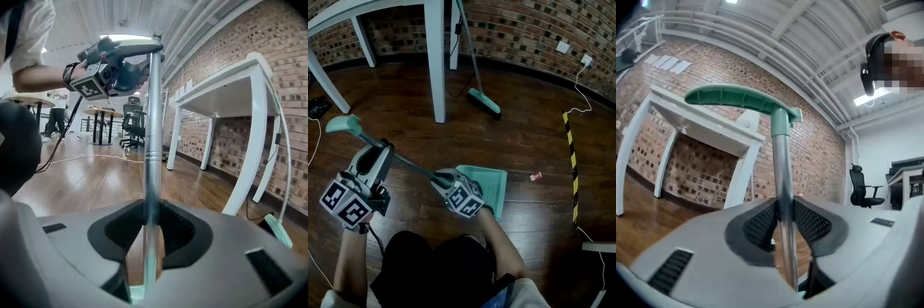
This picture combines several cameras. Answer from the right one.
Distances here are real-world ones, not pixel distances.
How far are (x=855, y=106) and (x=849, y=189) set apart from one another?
7.878 feet

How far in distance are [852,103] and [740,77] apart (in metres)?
2.745

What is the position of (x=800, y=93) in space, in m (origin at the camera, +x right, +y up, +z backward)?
(0.631, 1.310, -1.657)

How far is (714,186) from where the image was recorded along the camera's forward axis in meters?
0.822

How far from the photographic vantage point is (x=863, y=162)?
5.520 feet

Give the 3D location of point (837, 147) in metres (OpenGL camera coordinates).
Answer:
(1.803, 0.164, -2.064)

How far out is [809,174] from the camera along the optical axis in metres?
1.414

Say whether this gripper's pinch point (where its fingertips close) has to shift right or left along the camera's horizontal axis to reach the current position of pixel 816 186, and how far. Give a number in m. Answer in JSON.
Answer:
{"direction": "right", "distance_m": 0.811}

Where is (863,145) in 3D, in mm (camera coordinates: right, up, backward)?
(2636, 232, -1795)

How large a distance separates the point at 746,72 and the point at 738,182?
1.623 m

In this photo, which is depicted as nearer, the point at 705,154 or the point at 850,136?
the point at 705,154

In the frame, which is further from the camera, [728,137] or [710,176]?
[710,176]

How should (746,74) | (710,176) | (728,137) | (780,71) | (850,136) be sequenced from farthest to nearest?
(850,136), (780,71), (746,74), (710,176), (728,137)

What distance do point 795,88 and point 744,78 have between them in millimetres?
1073

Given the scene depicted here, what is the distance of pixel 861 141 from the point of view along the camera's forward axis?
1862 millimetres

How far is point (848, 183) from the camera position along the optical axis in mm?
2016

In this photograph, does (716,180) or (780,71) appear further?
(780,71)

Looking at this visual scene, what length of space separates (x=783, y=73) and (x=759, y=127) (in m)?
1.520

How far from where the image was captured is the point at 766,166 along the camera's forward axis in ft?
3.635

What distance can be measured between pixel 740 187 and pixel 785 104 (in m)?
1.474

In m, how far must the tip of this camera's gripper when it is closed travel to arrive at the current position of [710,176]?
0.952

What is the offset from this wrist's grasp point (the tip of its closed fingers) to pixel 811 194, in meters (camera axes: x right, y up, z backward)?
(0.664, -0.647, -1.258)

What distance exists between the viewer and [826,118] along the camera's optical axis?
6.672 ft

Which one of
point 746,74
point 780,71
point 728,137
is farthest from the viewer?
point 780,71

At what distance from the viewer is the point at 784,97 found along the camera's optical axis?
1.423m

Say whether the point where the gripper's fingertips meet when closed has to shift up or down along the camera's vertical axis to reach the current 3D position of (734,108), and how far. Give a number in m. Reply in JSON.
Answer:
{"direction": "up", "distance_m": 0.610}

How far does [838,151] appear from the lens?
2097 millimetres
